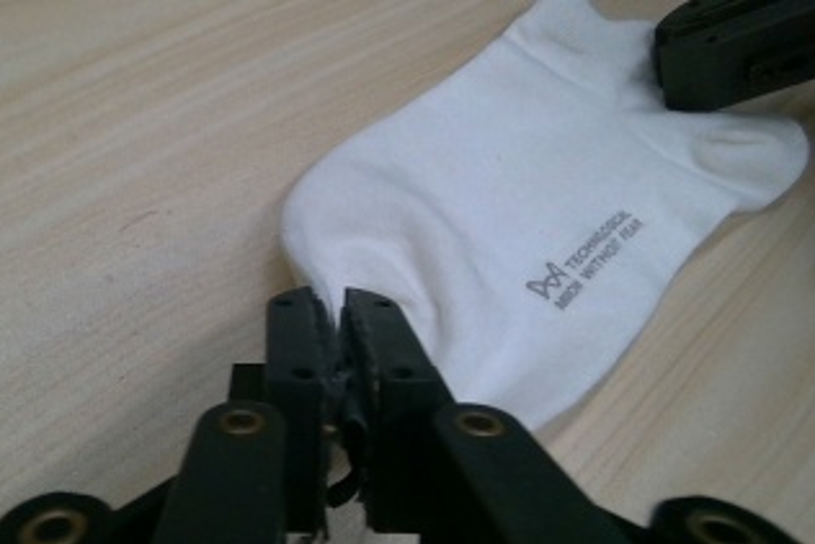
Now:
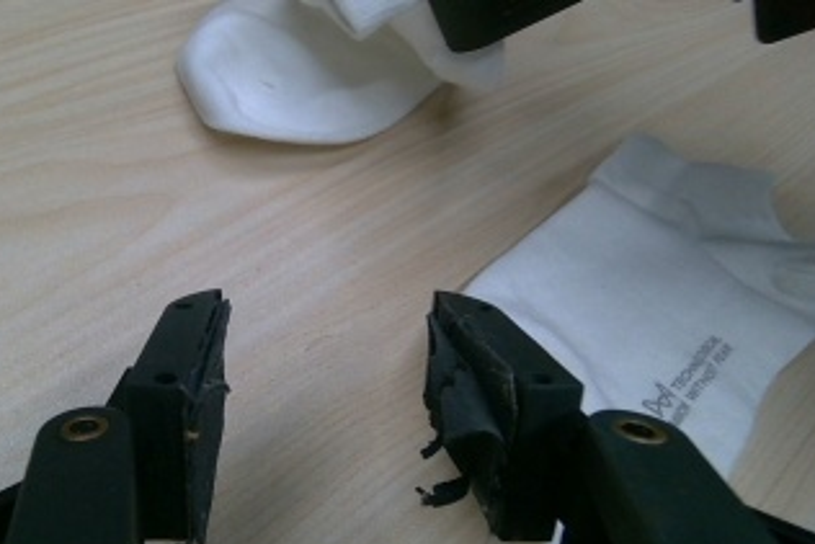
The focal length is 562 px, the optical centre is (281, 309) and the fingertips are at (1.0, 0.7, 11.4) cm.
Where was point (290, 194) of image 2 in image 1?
[124, 53]
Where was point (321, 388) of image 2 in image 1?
[134, 271]
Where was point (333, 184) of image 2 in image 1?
[181, 42]
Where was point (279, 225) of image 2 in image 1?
[107, 88]
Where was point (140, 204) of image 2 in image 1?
out of view
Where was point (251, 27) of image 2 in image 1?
out of view
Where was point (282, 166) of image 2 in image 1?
[119, 22]
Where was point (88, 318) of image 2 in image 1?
out of view
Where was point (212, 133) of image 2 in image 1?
out of view
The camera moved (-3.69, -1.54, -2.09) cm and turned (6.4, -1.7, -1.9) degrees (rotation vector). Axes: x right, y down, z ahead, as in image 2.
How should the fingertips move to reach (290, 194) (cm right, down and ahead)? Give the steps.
Same point in image 1: (124, 53)
Lens distortion: small
Corrected for the turn = (124, 53) rotated by (-6.4, 1.7, 1.9) degrees = (155, 123)
Shift in x = 155 - 290 = -135 px
Pixels from centre = 155 - 281 = -126 px
Depth = (focal length * move right - pixels from centre * move ahead) / shift = (562 * (-3.69) - (-126) * (-2.09)) / (-135) = (-2073.78 - 263.34) / (-135) = -2337.12 / (-135) = 17.3 cm
Right of the camera = (x - centre x) * depth / focal length = (290 - 281) * 17.3 / 562 = 0.3 cm
Down from the camera = (y - centre y) * depth / focal length = (194 - 309) * 17.3 / 562 = -3.5 cm
Offset = (right, down, depth) - fingertips = (0.3, -3.5, 17.3) - (1.0, 0.7, 11.4) = (-0.7, -4.2, 5.9) cm
Is that point where the fingertips would close? no
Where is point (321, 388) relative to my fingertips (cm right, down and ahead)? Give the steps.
Same point in image 1: (134, 271)
Lens distortion: small
Corrected for the turn = (134, 271) rotated by (-6.4, 1.7, 1.9) degrees = (152, 329)
Shift in x = 152 - 321 = -169 px
Pixels from centre = 152 - 281 = -129 px
Depth = (focal length * move right - pixels from centre * move ahead) / shift = (562 * (-3.69) - (-129) * (-2.09)) / (-169) = (-2073.78 - 269.61) / (-169) = -2343.39 / (-169) = 13.9 cm
Right of the camera = (x - centre x) * depth / focal length = (321 - 281) * 13.9 / 562 = 1.0 cm
Down from the camera = (y - centre y) * depth / focal length = (388 - 309) * 13.9 / 562 = 2.0 cm
Offset = (right, down, depth) - fingertips = (1.0, 2.0, 13.9) - (1.0, 0.7, 11.4) = (0.0, 1.3, 2.5) cm
Is that point where the fingertips would close? no
